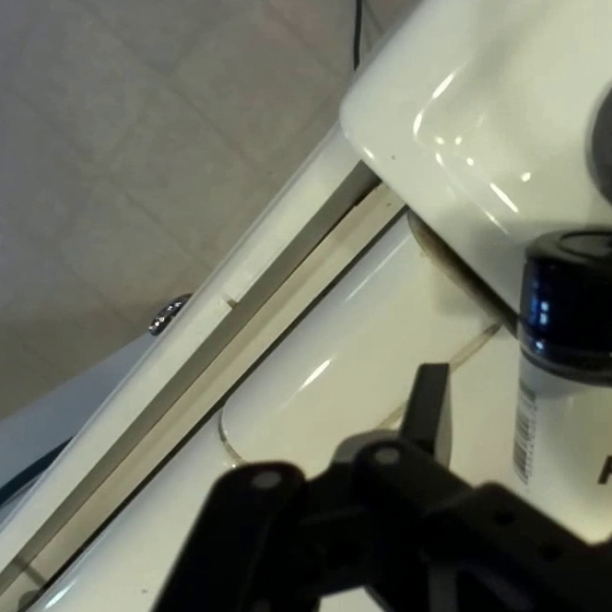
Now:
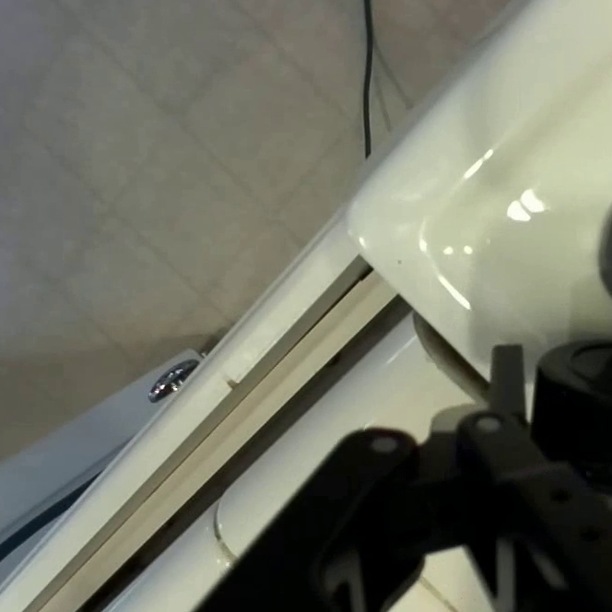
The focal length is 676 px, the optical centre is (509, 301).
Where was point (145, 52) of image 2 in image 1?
[131, 9]
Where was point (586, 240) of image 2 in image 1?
[575, 132]
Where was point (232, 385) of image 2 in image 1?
[232, 305]
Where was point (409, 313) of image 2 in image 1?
[404, 213]
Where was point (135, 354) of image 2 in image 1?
[131, 317]
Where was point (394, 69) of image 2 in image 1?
[384, 25]
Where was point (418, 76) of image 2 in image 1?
hidden
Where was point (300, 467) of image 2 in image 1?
[302, 366]
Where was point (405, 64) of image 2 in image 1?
[395, 20]
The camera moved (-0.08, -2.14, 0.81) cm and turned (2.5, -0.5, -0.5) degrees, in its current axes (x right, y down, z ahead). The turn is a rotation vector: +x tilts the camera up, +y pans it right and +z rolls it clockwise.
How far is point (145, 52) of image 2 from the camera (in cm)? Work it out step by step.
In image 1: (131, 9)
Lens distortion: small
With the camera's turn undone = (131, 9) rotated by (-2.5, 0.5, 0.5) degrees = (148, 41)
Parallax in y = 41 - 52 = -11 px
Pixels from centre = 41 - 301 = -260 px
Depth = (focal length * move down - pixels from centre * move ahead) / parallax = (676 * (-2.14) - (-260) * 0.81) / (-11) = (-1446.64 - (-210.6)) / (-11) = -1236.04 / (-11) = 112.4 cm
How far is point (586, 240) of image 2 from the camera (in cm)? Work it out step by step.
In image 1: (575, 132)
Lens distortion: small
With the camera's turn undone = (575, 132) rotated by (-2.5, 0.5, 0.5) degrees = (582, 163)
Parallax in y = 163 - 240 = -77 px
Pixels from centre = 163 - 301 = -138 px
Depth = (focal length * move down - pixels from centre * move ahead) / parallax = (676 * (-2.14) - (-138) * 0.81) / (-77) = (-1446.64 - (-111.78)) / (-77) = -1334.86 / (-77) = 17.3 cm
